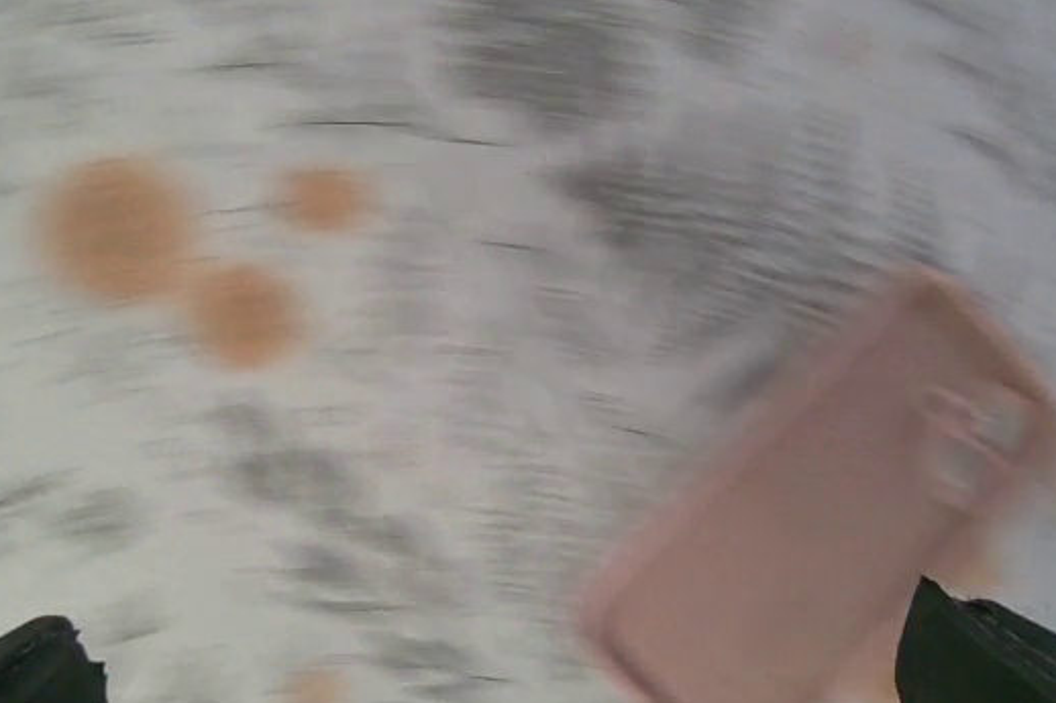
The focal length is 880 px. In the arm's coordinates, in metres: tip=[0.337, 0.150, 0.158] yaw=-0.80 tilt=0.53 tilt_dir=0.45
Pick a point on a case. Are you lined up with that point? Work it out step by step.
Case: at (816, 522)
Going straight down, the gripper lands at: (426, 503)
Error right in the image ≈ 0.115 m
Error up in the image ≈ -0.008 m
Image right, in the arm's axes = (cos(yaw), sin(yaw)) = (cos(-0.80), sin(-0.80)) = (0.697, -0.717)
Image up, in the arm's axes = (-sin(yaw), cos(yaw)) = (0.717, 0.697)
Move = error right · image right + error up · image up = 0.115 · (0.697, -0.717) + (-0.008) · (0.717, 0.697) = (0.074, -0.088) m
Target = tip + move = (0.337, 0.150) + (0.074, -0.088) = (0.411, 0.062) m
Distance to move = √(0.074² + (-0.088)²) = 0.115 m
Lined up (within 0.02 m)? 0.115 ≥ 0.02, so no
